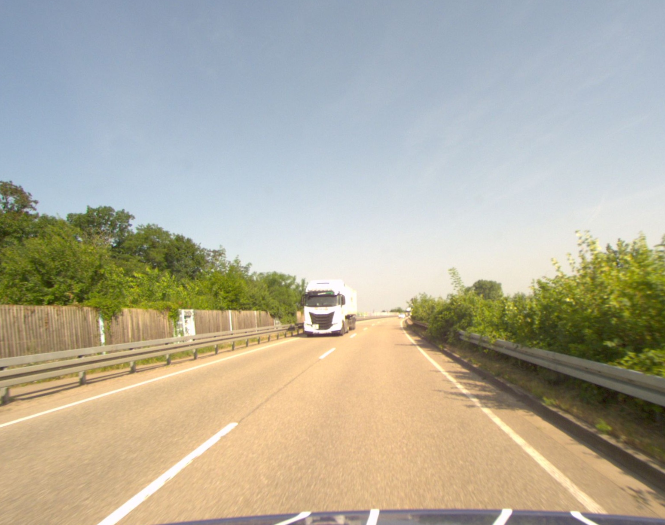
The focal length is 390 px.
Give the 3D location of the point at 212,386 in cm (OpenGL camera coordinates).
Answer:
(-283, -301, -950)

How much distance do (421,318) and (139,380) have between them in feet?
62.7

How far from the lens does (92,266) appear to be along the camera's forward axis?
1547 centimetres

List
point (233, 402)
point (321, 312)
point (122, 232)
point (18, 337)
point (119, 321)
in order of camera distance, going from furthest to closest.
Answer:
point (122, 232)
point (321, 312)
point (119, 321)
point (18, 337)
point (233, 402)

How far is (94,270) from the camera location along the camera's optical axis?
16581 mm

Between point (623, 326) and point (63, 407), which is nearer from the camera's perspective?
point (623, 326)

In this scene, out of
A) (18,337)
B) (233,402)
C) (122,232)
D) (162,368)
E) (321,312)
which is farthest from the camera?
(122,232)

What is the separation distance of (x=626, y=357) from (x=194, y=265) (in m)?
63.1

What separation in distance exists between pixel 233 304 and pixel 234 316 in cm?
82

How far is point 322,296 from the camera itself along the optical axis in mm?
28501

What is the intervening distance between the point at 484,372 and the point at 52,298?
1498cm

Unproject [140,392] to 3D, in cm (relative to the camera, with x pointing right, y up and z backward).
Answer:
(-432, -301, -916)

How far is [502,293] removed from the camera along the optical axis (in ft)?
25.5

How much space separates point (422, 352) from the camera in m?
15.1

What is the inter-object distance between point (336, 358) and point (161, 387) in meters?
6.03

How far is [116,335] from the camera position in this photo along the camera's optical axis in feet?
50.9

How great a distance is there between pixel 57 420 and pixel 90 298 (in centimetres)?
980

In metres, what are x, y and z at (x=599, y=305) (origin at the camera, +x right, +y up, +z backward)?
(3.63, -0.57, -4.89)

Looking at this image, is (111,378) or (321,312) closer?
(111,378)

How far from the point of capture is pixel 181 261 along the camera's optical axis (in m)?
62.4

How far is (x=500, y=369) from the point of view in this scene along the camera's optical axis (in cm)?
890

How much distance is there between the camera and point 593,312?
483 cm

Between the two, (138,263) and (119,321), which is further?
(138,263)
